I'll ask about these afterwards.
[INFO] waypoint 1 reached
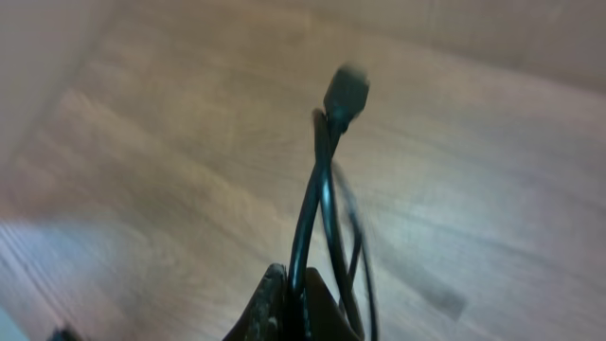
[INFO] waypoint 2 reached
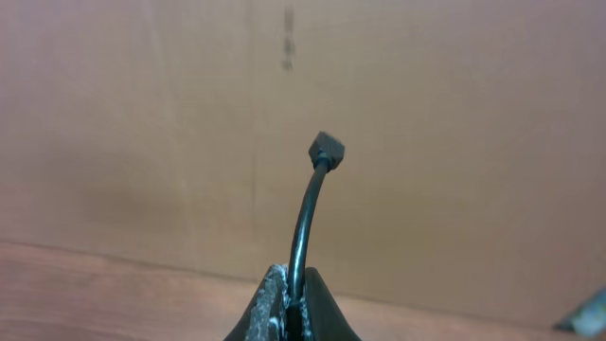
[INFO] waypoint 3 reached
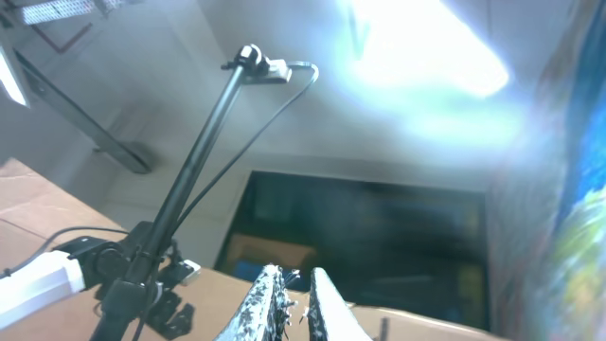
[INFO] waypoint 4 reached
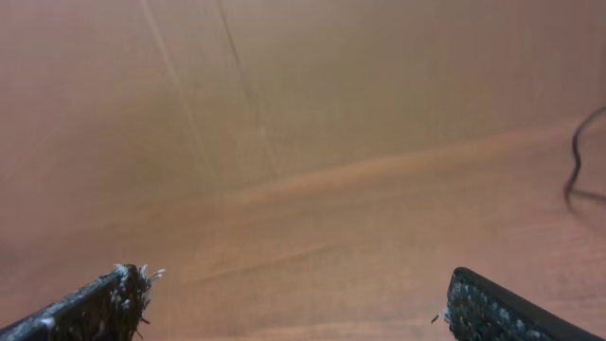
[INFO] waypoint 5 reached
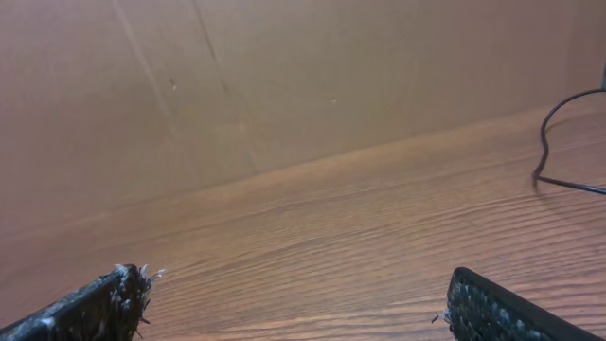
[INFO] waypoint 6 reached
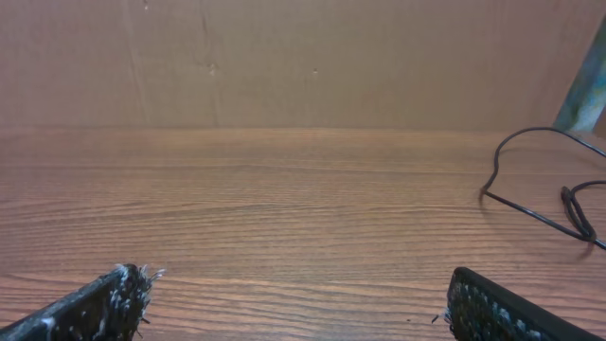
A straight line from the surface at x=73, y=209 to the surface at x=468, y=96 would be 670 mm long.
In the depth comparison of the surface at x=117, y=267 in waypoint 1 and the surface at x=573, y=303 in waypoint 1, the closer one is the surface at x=573, y=303 in waypoint 1.
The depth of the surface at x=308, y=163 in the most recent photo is 498 mm.
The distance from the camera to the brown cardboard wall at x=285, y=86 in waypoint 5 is 586 mm.
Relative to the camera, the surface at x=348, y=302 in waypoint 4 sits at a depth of 323 mm.
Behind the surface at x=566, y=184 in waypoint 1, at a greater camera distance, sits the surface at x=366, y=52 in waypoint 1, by 144 mm.
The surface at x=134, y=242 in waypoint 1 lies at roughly 562 mm from the camera.
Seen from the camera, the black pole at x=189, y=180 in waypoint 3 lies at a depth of 313 mm.
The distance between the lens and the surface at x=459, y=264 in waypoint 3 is 2586 mm.
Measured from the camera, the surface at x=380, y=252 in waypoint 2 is 617 mm away.
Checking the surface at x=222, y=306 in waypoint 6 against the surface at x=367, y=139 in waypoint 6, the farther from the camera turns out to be the surface at x=367, y=139 in waypoint 6.
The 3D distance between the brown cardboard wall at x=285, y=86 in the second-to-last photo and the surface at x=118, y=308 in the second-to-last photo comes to 541 mm.
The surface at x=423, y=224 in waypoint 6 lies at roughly 368 mm from the camera.
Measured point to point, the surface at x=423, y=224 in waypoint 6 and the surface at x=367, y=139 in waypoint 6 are 238 mm apart.
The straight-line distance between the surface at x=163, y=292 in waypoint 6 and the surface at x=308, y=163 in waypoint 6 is 283 mm.
